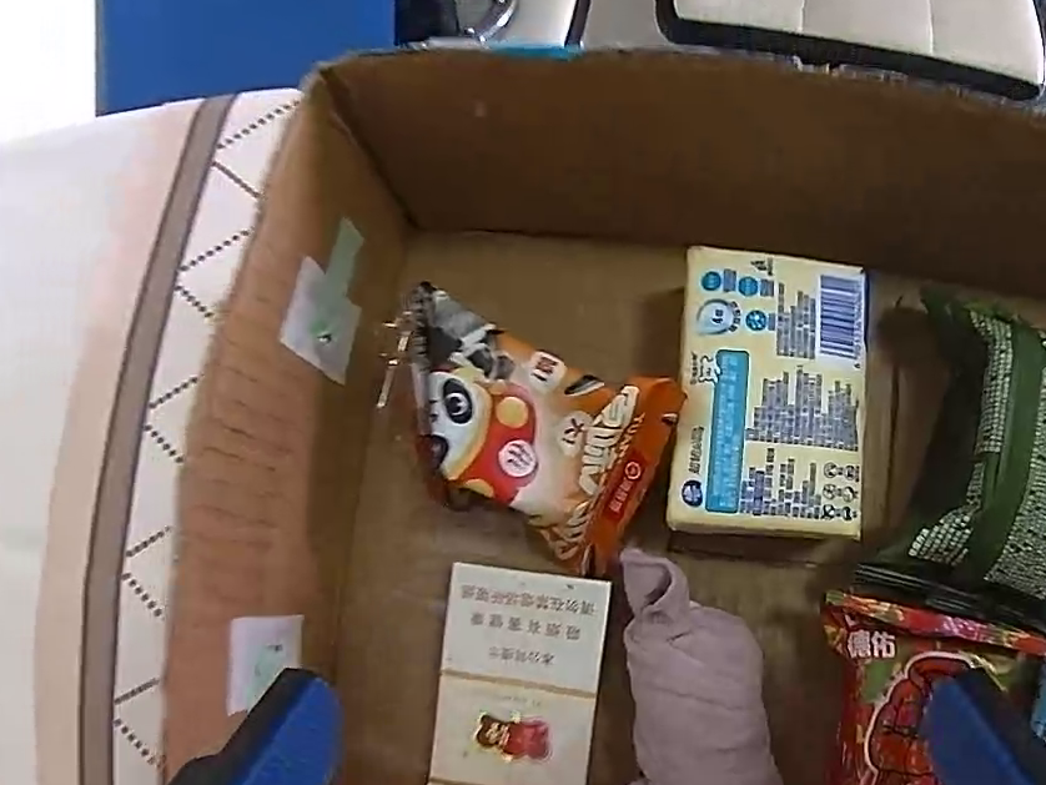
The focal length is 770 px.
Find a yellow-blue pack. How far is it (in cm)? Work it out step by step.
Position in the image: (775, 394)
Opposite edges: (762, 536), (786, 255)
Size in the image = sqrt((786 - 762)^2 + (536 - 255)^2) = 282 px
Actual size ≈ 9.2 cm
Depth = focal length * actual size / size in the image = 770 * 9.2 / 282 = 25.1 cm
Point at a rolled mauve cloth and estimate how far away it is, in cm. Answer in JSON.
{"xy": [694, 731], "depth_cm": 21.9}
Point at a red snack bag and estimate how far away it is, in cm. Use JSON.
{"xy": [906, 756], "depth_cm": 22.7}
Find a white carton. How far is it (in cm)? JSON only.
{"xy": [519, 706], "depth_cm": 24.7}
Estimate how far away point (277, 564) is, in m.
0.22
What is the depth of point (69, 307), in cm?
30.7
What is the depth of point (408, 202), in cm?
27.5
